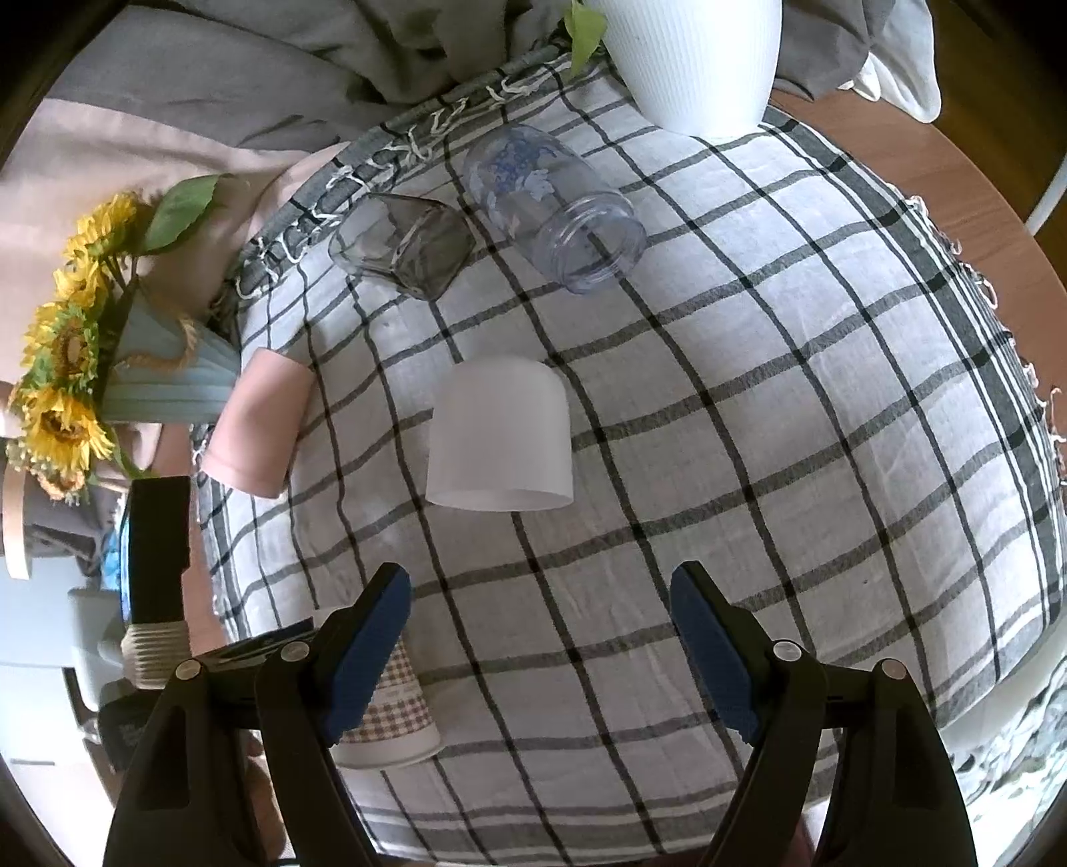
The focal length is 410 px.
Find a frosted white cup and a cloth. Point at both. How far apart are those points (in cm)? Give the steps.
Frosted white cup: at (501, 434), depth ≈ 16.5 cm
Cloth: at (766, 434), depth ≈ 18.4 cm
Difference in the image plane ≈ 12.9 cm
Depth difference = 18.4 - 16.5 = 1.9 cm
Straight-line distance = √(difference in the image plane² + depth difference²) = √(12.9² + 1.9²) = 13.0 cm
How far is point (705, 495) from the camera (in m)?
0.19
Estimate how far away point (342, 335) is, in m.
0.30
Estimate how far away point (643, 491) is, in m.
0.20
